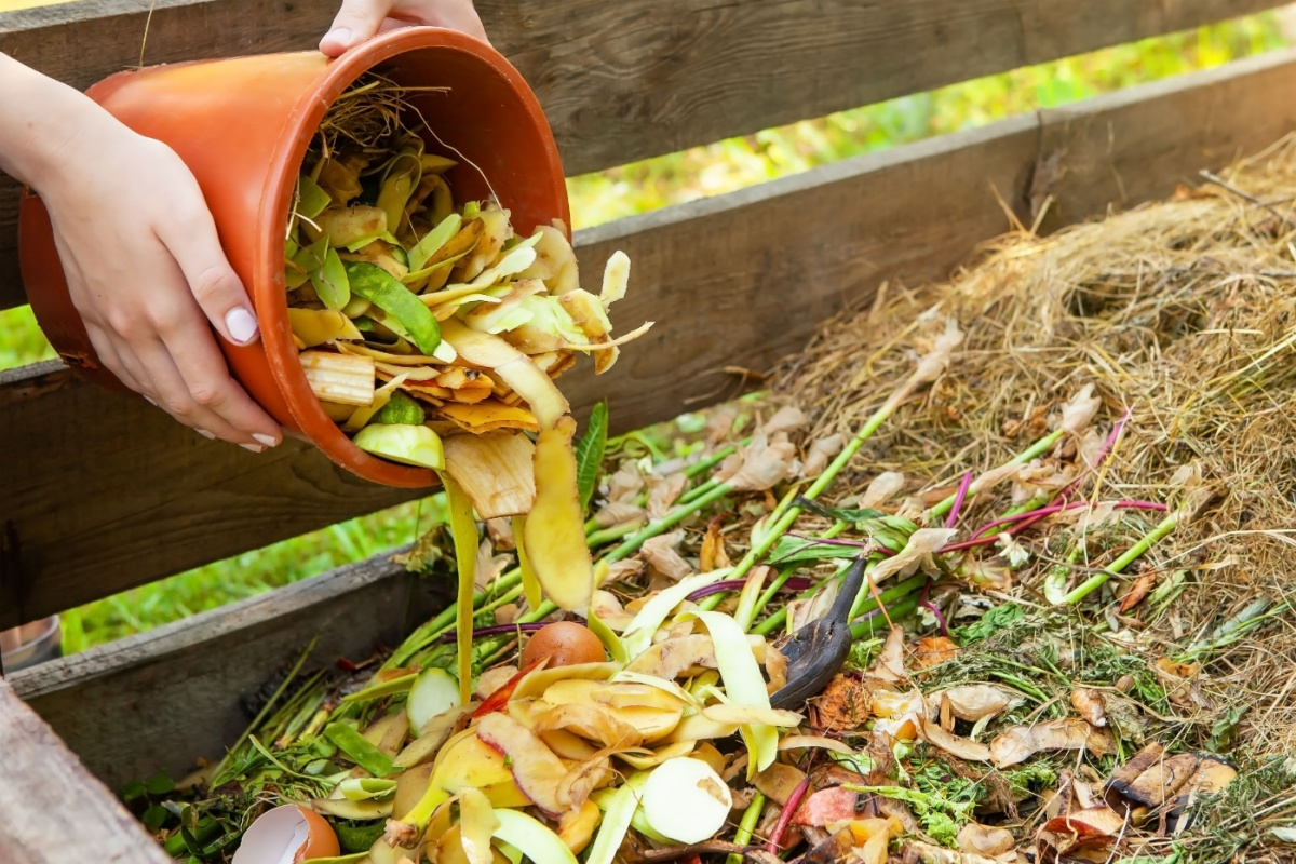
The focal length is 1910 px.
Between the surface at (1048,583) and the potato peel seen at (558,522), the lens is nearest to the potato peel seen at (558,522).
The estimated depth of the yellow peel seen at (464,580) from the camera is 94.0cm.
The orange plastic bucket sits 85.1cm from the camera.
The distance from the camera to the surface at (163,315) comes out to 86.2cm.
